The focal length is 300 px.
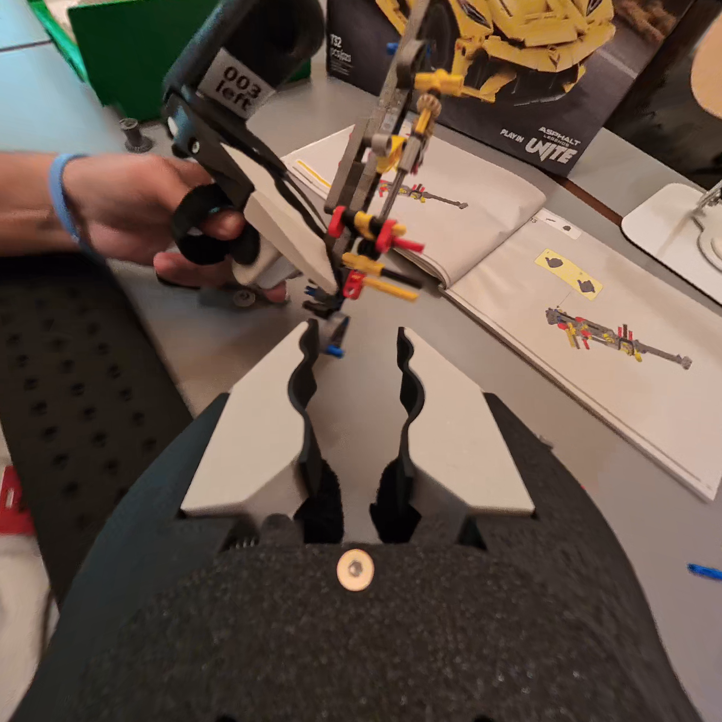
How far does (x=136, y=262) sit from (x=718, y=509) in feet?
1.580

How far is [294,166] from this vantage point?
0.362 metres

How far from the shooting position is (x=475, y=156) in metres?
0.383

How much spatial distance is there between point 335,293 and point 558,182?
0.404 metres

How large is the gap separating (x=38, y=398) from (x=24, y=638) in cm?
13.8

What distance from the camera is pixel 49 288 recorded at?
0.796 feet

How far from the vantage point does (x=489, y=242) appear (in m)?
0.317

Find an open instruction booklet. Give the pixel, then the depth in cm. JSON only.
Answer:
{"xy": [508, 273], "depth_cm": 31.2}

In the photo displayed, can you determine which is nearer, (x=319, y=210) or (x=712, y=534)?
(x=712, y=534)

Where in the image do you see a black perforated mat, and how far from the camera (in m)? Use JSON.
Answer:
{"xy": [59, 371], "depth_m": 0.215}

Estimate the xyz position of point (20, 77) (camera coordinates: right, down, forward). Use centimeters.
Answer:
(-44.1, -36.8, 39.3)

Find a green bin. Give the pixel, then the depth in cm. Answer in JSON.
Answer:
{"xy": [136, 59], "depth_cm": 32.5}

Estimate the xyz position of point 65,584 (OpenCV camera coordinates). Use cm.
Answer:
(-16.2, 12.3, 16.6)

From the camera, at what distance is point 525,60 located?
336mm

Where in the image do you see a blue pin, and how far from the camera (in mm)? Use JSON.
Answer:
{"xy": [703, 572], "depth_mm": 209}

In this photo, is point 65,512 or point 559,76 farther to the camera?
point 559,76

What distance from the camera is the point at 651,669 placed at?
4.3cm

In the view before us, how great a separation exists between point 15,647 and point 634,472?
41.9 cm

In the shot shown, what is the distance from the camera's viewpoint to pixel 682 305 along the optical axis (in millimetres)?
314

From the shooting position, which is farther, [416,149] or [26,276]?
[26,276]

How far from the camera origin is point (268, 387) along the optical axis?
0.313ft
